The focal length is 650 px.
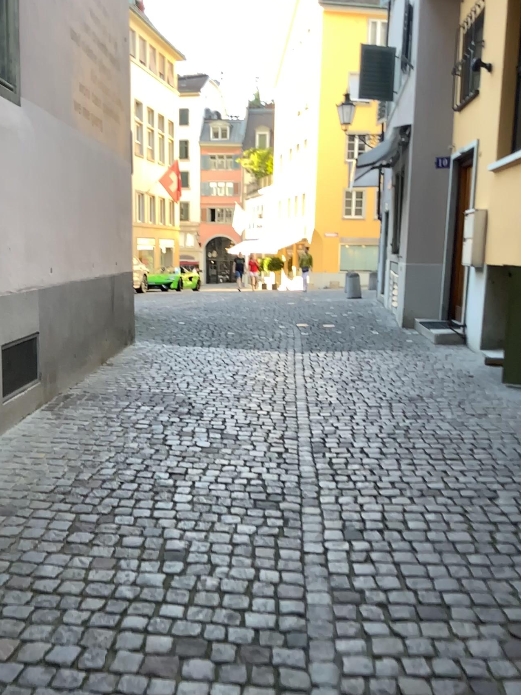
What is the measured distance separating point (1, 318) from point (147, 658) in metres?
2.59

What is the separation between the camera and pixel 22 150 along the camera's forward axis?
4175mm

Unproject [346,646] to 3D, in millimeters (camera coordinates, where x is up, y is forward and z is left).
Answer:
(-973, 2132, -281)

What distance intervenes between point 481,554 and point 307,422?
2.15 m

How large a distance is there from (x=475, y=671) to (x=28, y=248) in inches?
144

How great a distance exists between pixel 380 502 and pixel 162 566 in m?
1.25

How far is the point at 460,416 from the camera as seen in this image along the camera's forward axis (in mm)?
4920

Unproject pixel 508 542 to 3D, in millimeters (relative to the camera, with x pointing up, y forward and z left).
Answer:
(-848, 2858, -1083)

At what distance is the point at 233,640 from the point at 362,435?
2.53 meters

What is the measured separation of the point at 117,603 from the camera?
7.55 ft

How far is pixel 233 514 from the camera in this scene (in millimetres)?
3136

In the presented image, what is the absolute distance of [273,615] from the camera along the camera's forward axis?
2.30 meters

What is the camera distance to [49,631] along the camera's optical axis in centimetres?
211

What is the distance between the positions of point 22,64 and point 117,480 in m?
2.74

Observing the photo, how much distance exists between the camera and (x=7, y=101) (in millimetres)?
3876

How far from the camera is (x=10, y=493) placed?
3.23m

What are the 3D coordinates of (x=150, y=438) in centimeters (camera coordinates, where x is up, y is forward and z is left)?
(-60, 431, 73)

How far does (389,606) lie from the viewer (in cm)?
237
